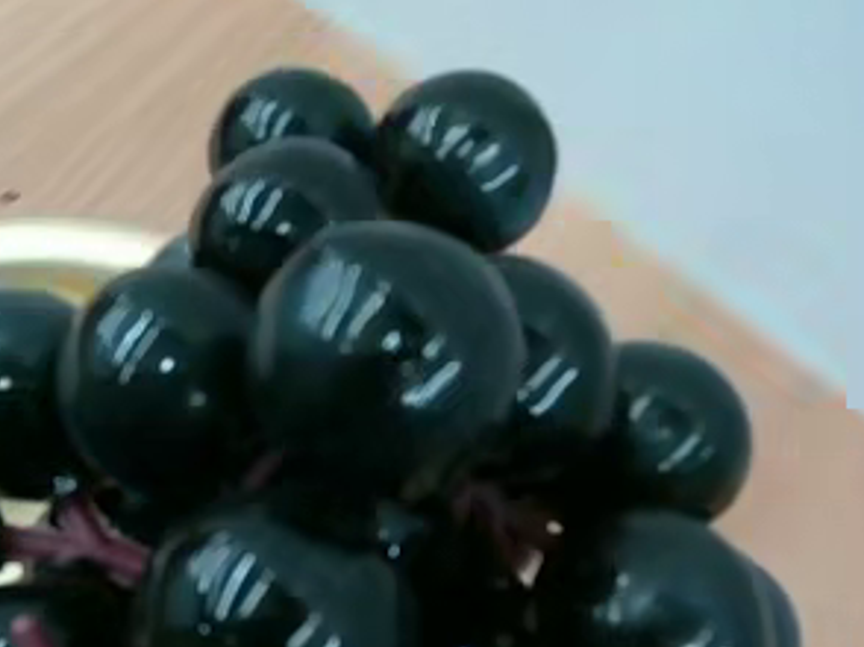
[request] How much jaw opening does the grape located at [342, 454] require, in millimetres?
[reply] 23 mm.
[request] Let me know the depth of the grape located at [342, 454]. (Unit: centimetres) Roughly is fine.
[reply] 9 cm.
